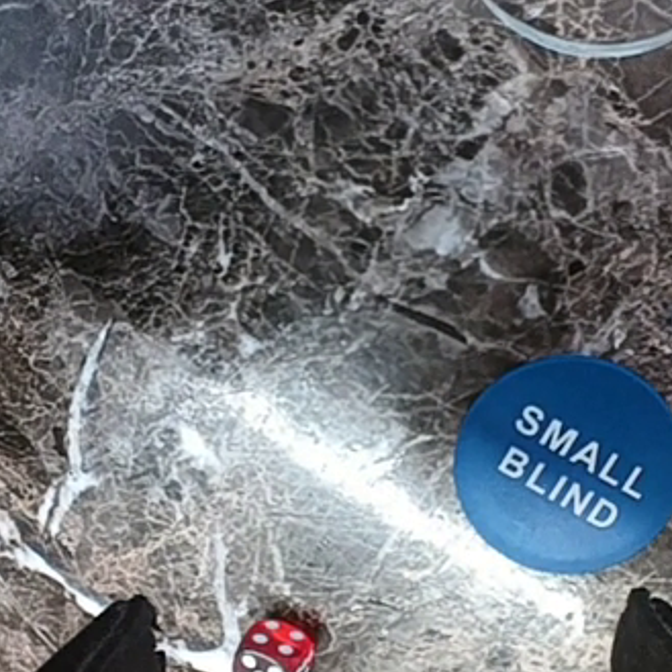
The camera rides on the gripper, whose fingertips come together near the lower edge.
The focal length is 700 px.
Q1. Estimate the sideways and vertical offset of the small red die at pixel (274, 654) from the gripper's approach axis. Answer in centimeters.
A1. 2.7 cm to the left and 5.7 cm down

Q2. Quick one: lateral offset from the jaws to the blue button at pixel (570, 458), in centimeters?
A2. 3.8 cm to the right

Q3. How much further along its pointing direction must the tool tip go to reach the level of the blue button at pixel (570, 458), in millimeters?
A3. around 47 mm

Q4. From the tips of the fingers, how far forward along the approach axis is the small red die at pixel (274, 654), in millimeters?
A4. around 36 mm

